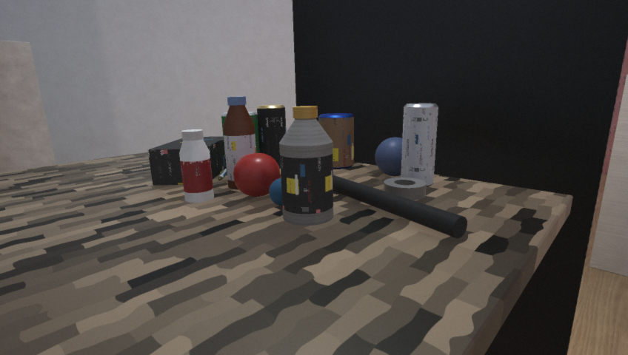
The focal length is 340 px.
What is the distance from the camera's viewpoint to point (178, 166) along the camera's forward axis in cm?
60.0

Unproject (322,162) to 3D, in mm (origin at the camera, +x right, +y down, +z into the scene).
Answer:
(10, -18, 398)

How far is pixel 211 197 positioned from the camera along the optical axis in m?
0.522

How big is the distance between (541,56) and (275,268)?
818 mm

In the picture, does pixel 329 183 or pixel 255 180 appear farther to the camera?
pixel 255 180

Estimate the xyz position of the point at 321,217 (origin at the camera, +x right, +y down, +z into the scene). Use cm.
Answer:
(0.9, 4.8, 41.3)

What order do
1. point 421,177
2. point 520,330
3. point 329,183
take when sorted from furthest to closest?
point 520,330
point 421,177
point 329,183

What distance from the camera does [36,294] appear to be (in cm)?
28.1

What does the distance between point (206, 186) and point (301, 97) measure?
2.956 feet

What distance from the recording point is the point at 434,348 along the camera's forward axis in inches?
8.35

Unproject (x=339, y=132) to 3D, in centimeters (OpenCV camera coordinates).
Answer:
(5.1, -9.1, 67.8)

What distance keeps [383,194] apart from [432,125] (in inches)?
6.41

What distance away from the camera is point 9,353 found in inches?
8.55

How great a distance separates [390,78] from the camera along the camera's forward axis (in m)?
1.059

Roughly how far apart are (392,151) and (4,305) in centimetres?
52.6

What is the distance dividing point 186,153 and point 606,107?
33.45 inches

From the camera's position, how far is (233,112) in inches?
21.58

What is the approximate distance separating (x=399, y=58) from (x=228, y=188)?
2.330 feet

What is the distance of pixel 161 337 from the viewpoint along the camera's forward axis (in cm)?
22.8

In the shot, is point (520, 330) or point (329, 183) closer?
point (329, 183)

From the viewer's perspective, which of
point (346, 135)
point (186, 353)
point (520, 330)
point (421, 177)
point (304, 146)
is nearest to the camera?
point (186, 353)

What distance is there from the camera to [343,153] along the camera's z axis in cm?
69.0
